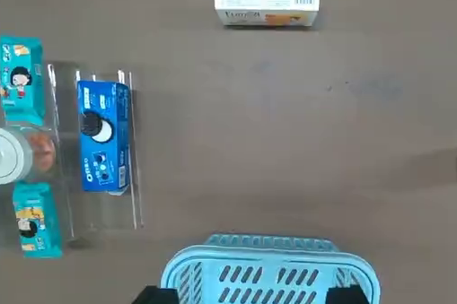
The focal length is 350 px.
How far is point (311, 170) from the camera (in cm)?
65.7
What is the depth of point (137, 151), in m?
0.643
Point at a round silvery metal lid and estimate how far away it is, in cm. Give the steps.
Location: (0, 156)
Endpoints: (10, 127), (10, 182)
Size in the image = 182 − 127 = 55 px
Physical size ≈ 7.5 cm
Distance from the camera = focal length × physical size ÷ size in the image = 350 × 7.5 ÷ 55 = 47.7 cm
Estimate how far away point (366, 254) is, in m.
0.689
